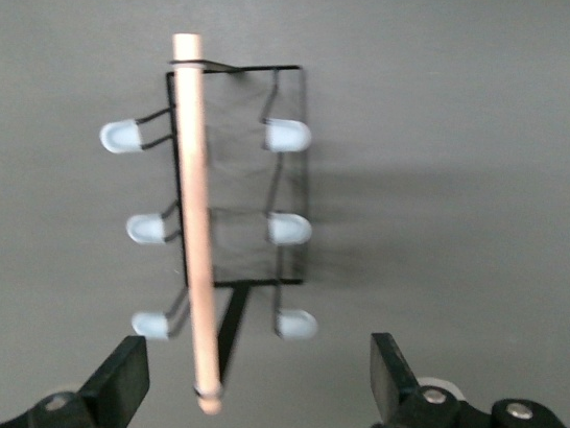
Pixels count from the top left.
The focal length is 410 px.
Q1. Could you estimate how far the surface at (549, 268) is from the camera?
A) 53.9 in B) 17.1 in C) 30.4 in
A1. B

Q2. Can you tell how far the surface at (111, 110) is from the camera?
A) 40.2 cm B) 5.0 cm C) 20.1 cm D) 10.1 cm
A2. A

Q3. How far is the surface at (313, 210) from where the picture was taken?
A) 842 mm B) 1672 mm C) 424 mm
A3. C

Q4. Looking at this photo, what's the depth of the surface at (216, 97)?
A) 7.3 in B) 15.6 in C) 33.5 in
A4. B

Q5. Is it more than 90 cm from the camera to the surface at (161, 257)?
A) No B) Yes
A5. A

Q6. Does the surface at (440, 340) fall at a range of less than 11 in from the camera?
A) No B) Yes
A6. A

